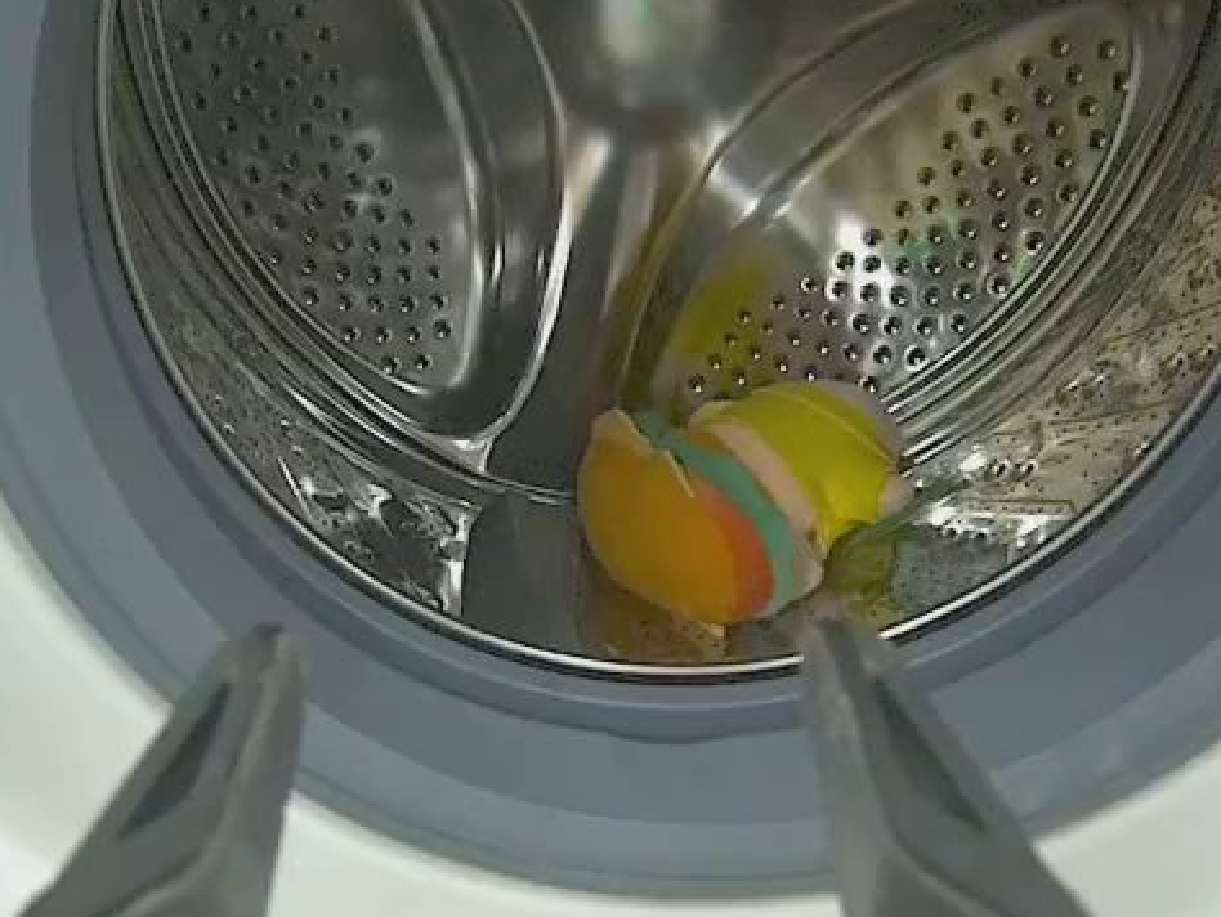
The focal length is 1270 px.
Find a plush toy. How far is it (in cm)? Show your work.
Location: (719, 501)
Endpoints: (587, 531), (902, 480)
Size in pixels = sqrt((902 - 587)^2 + (531 - 480)^2) = 319 px
Actual size: about 15.9 cm
Depth = focal length * actual size / size in pixels = 1270 * 15.9 / 319 = 63.3 cm
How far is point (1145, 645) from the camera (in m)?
0.324
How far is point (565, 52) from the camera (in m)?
0.608
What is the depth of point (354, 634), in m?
0.378
